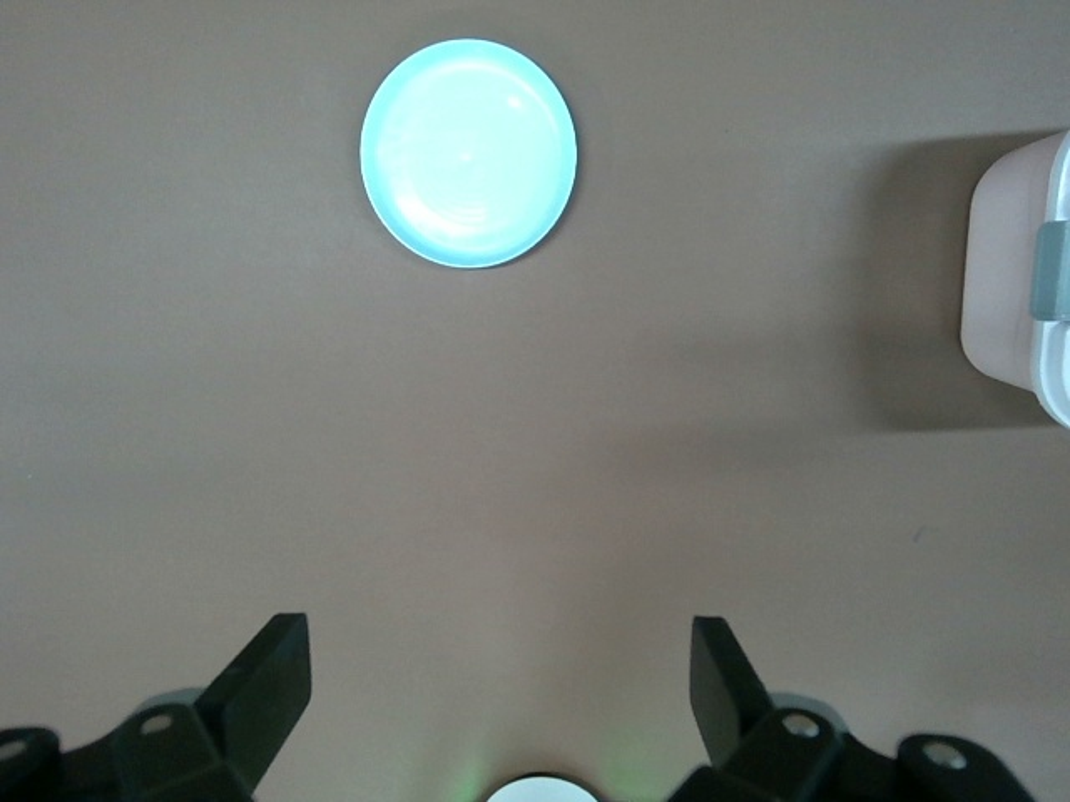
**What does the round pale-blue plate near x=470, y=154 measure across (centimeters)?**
Looks like 18.6 centimeters.

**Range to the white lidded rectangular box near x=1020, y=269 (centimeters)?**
The camera is 47.3 centimeters from the white lidded rectangular box near x=1020, y=269.

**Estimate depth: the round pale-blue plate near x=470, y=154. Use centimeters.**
Close to 55.6 centimeters.

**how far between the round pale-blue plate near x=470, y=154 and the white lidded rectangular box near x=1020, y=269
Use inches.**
roughly 17.2 inches

